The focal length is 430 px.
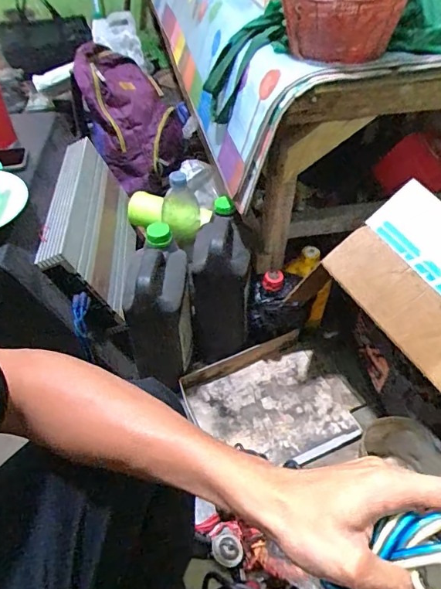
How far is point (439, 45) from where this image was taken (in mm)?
648

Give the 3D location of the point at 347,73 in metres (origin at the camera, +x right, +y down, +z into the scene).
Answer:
(0.182, -0.317, 0.624)

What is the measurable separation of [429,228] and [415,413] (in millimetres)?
300

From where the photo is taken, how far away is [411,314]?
26.08 inches

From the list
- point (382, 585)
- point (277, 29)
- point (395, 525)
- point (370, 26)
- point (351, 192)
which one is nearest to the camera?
point (382, 585)

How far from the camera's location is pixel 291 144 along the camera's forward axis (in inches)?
27.68

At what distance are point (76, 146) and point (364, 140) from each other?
2.199 ft

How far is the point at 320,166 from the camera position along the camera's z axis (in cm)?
103.9

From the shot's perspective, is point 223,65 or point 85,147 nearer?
point 223,65

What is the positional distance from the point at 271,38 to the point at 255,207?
0.366m

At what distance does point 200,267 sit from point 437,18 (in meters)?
0.535

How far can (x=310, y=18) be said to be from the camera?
606mm

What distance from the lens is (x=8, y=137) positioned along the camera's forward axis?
93.4 centimetres

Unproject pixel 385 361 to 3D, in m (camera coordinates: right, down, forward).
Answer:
(0.312, 0.127, 0.849)

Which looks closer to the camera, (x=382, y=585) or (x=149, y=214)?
(x=382, y=585)

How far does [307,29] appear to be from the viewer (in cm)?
63.2

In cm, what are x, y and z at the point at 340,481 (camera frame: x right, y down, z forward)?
(7.8, 12.1, 29.0)

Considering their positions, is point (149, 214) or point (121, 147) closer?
point (149, 214)

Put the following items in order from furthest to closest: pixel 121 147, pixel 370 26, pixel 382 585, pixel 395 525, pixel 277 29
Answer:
pixel 121 147, pixel 277 29, pixel 370 26, pixel 395 525, pixel 382 585

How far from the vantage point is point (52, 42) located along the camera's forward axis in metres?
2.294

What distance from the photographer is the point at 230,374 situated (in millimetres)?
978

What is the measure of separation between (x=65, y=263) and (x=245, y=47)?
0.495 meters

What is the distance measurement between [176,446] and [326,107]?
55.2 centimetres
